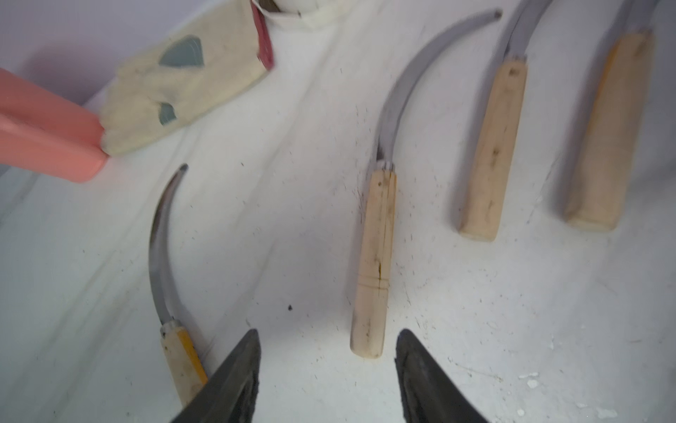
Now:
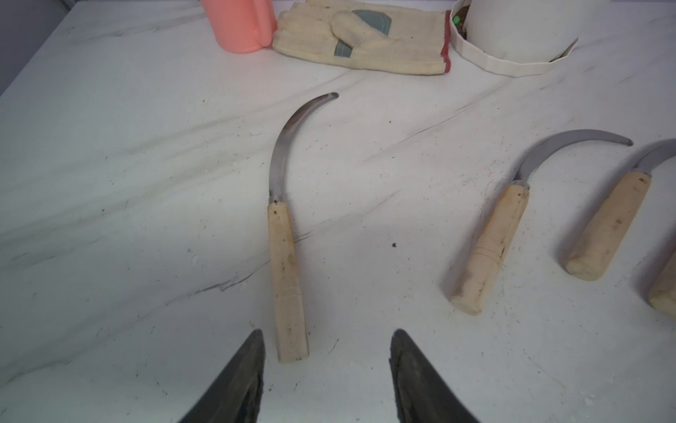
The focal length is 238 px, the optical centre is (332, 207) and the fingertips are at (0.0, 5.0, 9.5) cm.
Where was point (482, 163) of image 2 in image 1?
[344, 154]
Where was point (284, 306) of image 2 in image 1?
out of view
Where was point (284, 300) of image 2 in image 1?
out of view
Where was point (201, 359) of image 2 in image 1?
out of view
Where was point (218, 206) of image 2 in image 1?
[132, 356]
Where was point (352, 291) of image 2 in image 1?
[269, 381]
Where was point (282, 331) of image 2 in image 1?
out of view
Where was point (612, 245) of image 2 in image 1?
[495, 191]
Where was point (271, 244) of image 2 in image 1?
[176, 385]
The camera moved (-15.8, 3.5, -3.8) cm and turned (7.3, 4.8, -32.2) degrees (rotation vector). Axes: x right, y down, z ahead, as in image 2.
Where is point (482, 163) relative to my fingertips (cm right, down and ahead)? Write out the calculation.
Same point in image 1: (344, 154)
Lens distortion: small
With the camera's turn undone = (344, 154) rotated by (-7.3, -4.8, 32.2) degrees = (343, 193)
Disparity in x = 343 - 482 = -139 px
Pixels from centre = 343 - 332 = 11 px
Depth = (focal length * move right - pixels from centre * move ahead) / disparity = (238 * (-15.8) - 11 * (-3.8)) / (-139) = (-3760.4 - (-41.8)) / (-139) = -3718.6 / (-139) = 26.8 cm
Right of the camera ≈ 16.9 cm
Down from the camera ≈ -4.7 cm
Offset = (right, down, depth) - fingertips = (16.9, -4.7, 26.8) - (0.0, 5.0, 9.5) = (16.9, -9.7, 17.3) cm
Between the fingers? no
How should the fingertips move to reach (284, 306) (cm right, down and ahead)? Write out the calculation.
Same point in image 1: out of view, so can't triangulate
Depth ≈ 18.9 cm
Right of the camera ≈ -3.8 cm
Down from the camera ≈ 7.3 cm
Offset = (right, down, depth) - fingertips = (-3.8, 7.3, 18.9) - (0.0, 5.0, 9.5) = (-3.8, 2.3, 9.4) cm
Between the fingers? no
